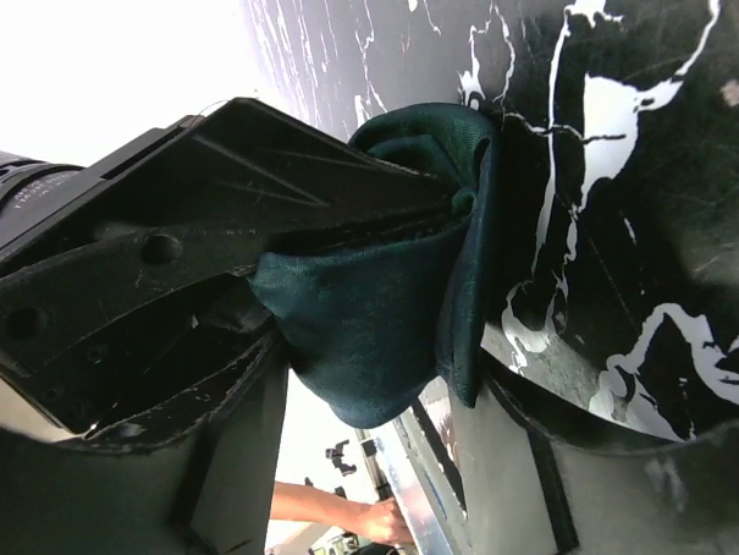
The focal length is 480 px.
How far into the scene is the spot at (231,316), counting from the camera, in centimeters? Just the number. 16.7
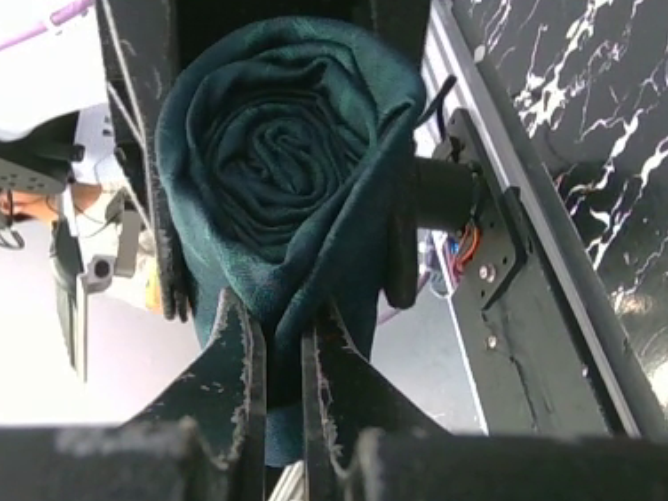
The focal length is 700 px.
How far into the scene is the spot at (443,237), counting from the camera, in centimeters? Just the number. 65.4
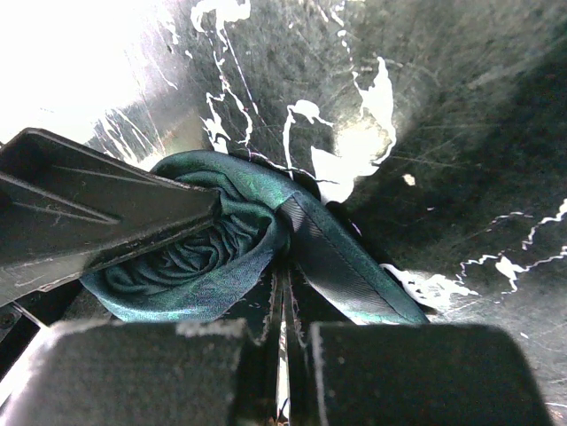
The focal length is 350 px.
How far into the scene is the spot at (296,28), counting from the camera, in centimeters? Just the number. 6.8
